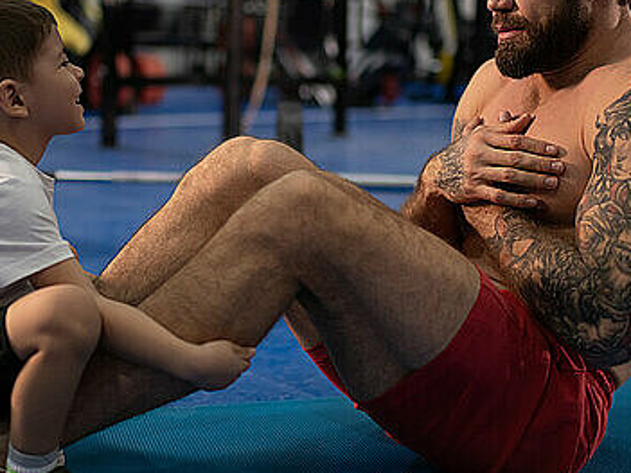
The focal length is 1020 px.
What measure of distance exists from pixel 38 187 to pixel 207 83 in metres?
5.77

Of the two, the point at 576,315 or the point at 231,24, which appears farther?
the point at 231,24

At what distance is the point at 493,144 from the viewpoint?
56.3 inches

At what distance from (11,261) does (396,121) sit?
7.08 m

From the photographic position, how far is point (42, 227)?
1176 mm

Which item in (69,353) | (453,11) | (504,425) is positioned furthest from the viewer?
(453,11)

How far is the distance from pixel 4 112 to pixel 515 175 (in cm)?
68

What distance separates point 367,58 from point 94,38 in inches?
120

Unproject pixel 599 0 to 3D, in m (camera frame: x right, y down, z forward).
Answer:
(0.39, -0.33, 1.44)

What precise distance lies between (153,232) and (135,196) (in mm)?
2801

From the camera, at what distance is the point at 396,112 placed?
900 centimetres

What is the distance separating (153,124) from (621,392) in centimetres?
560

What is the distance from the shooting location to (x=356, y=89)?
8979 mm

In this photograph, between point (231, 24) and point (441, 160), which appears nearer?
point (441, 160)

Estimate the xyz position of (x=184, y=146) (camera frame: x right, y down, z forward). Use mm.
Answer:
(-757, -519, 5840)

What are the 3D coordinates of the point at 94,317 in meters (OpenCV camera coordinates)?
(-0.25, 0.09, 1.14)

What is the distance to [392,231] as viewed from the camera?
124 cm

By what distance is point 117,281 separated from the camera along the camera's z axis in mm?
1371

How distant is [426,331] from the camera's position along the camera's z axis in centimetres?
125

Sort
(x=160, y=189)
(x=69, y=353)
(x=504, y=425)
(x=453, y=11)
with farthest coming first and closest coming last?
(x=453, y=11) > (x=160, y=189) > (x=504, y=425) > (x=69, y=353)

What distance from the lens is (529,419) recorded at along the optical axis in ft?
4.43

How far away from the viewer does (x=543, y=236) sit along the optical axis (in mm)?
1364

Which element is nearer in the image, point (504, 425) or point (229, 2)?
point (504, 425)
